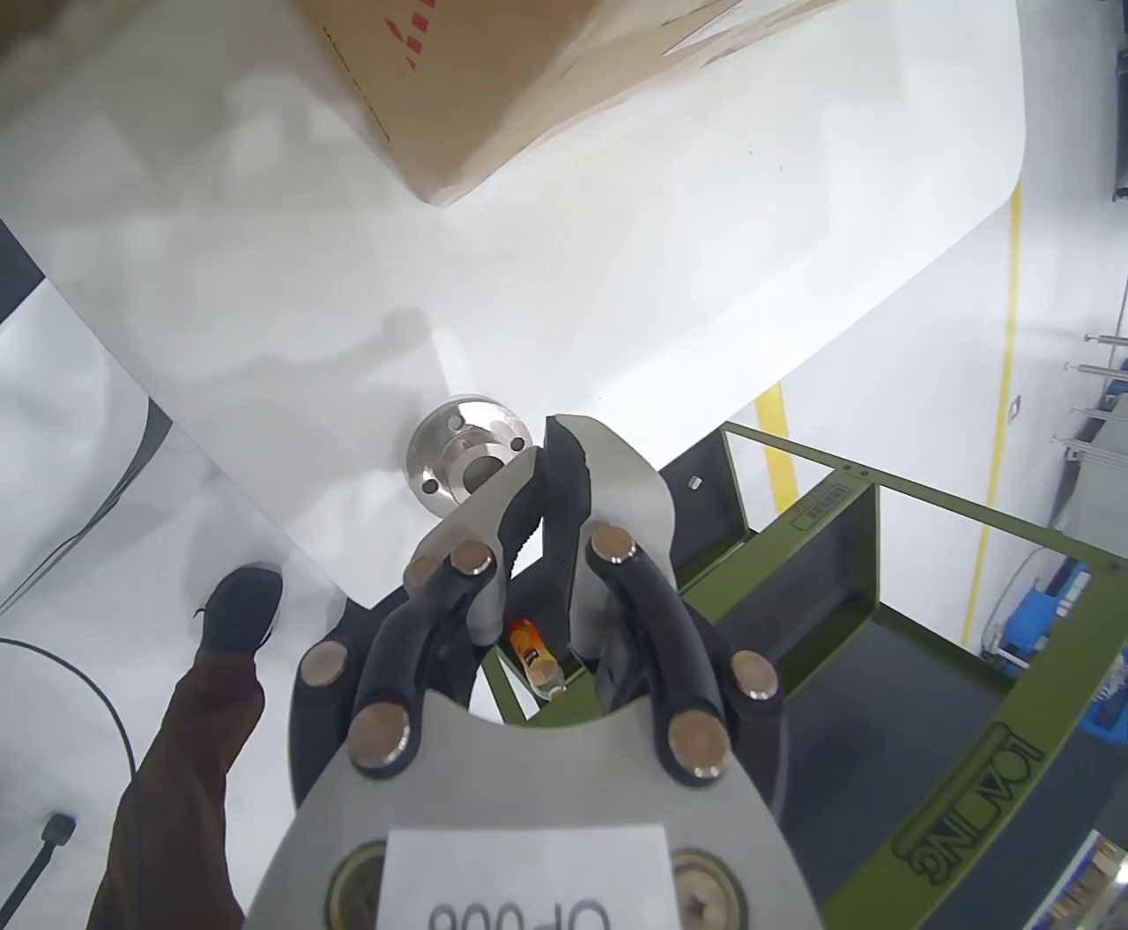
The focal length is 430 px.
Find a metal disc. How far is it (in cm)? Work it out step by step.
Location: (447, 445)
Edge pixels: (410, 487), (507, 408)
Apparent size = sqrt((507 - 410)**2 + (487 - 408)**2) = 125 px
Real size ~ 5.3 cm
Distance = focal length * real size / apparent size = 430 * 5.3 / 125 = 18.2 cm
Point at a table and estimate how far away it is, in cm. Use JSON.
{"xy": [703, 222], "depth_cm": 20.3}
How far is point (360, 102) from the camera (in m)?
0.139
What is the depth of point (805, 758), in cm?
64.7
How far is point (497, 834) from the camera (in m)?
0.050
